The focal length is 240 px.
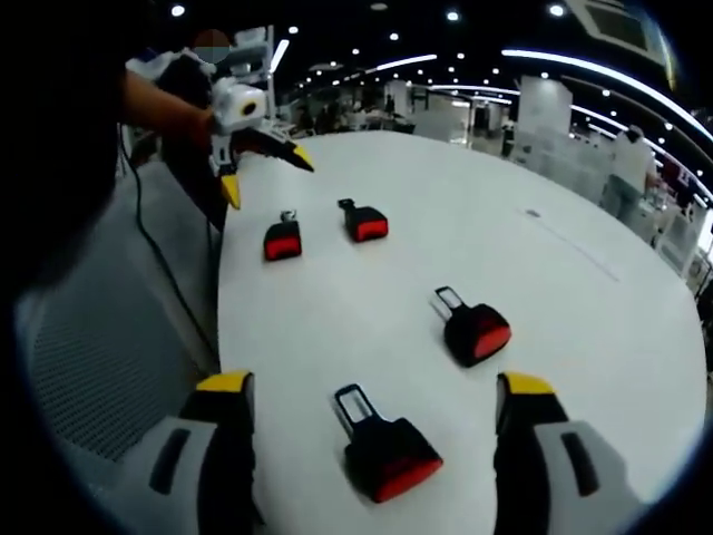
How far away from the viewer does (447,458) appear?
0.12 m

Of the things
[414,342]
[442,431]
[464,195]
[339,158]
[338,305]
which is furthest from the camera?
[339,158]

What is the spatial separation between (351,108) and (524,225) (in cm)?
581.8

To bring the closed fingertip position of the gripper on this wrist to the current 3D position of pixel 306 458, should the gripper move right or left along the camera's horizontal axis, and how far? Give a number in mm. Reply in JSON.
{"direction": "left", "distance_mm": 44}

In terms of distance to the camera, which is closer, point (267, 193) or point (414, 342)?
point (414, 342)

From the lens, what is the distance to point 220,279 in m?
0.27

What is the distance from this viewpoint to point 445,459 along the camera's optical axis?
4.79 inches

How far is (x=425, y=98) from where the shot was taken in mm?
4394

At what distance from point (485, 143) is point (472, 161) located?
479.3 centimetres

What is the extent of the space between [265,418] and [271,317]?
107 millimetres

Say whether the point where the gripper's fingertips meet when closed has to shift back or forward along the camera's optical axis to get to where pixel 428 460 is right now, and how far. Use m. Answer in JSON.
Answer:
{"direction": "back", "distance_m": 0.026}

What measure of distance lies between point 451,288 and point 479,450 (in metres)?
0.18

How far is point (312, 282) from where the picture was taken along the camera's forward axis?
26.7cm

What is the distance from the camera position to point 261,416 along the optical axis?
148 mm

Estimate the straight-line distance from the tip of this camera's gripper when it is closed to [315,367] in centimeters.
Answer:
7.7

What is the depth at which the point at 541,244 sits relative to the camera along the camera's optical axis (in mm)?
338

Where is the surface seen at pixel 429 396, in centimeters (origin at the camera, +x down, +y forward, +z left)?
(9.6, 16.3, -5.1)

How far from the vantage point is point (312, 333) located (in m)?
0.21

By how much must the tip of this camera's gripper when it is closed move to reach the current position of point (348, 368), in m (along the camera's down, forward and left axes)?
(0.016, 0.060, 0.017)

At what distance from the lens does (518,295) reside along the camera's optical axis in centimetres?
24.4

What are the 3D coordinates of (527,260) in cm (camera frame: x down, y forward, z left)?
(-2.2, 30.2, -25.2)

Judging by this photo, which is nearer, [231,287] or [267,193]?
[231,287]

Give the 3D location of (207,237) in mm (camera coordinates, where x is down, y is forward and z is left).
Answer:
(-63, 342, 270)

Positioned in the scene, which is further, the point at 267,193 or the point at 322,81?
the point at 322,81

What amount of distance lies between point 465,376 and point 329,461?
0.13 m

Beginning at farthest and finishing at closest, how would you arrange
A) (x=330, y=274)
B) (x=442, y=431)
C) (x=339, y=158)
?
(x=339, y=158) → (x=330, y=274) → (x=442, y=431)

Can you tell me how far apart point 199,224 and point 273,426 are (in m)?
0.35
